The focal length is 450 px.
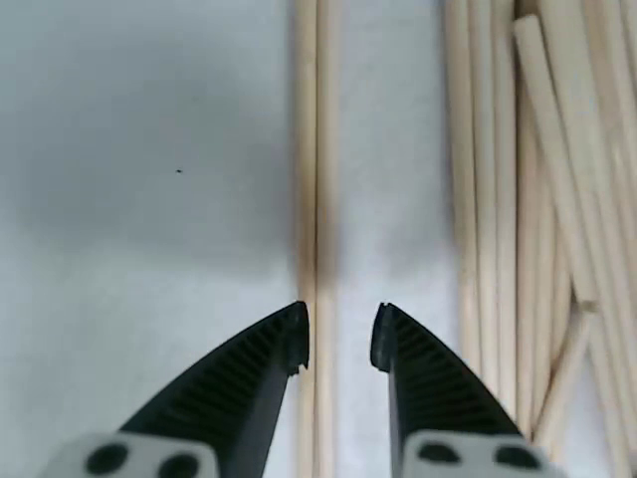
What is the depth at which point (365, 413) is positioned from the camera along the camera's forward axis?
15.7 centimetres

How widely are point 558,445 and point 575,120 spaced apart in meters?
0.12

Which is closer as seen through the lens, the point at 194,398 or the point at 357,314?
the point at 194,398

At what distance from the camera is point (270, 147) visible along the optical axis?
0.13 meters

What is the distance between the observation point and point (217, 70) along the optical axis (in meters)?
0.12

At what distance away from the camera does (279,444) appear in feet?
0.52

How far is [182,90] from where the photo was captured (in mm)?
121

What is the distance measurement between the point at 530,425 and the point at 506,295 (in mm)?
52

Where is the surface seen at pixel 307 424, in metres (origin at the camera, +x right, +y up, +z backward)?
(-0.007, -0.064, -0.154)

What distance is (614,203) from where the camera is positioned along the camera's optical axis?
0.465 ft

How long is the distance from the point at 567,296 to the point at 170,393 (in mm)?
127

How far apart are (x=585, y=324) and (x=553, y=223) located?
38 mm

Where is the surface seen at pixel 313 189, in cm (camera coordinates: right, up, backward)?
(-0.5, 1.5, -13.3)

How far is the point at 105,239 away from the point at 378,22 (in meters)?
0.10

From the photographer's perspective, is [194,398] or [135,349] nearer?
[194,398]

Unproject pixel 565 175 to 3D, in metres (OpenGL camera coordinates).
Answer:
(0.072, 0.019, -0.137)

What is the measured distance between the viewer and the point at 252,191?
13.1 cm

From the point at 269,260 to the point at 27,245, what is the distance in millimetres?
68

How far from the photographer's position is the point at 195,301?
13.9cm

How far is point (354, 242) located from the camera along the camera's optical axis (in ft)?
0.46
